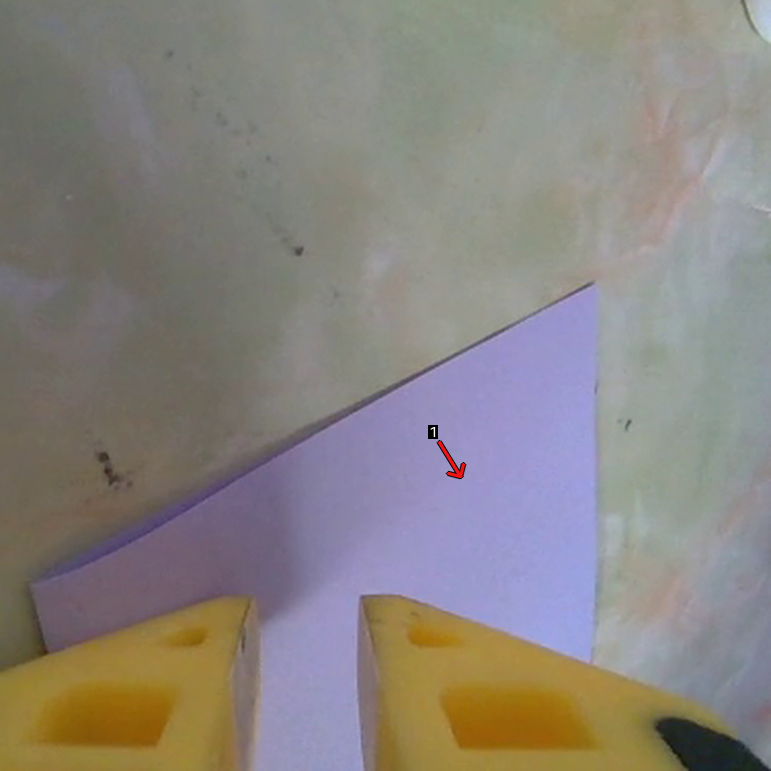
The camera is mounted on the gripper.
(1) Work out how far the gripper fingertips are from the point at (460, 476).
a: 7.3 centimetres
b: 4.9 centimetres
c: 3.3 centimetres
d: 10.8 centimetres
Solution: c
